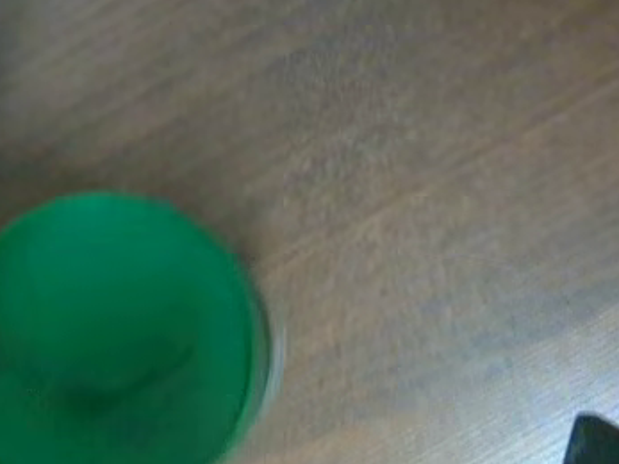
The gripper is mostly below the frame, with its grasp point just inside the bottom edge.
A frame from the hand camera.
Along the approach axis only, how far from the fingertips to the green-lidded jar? 0.9in
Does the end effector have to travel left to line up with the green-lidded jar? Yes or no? yes
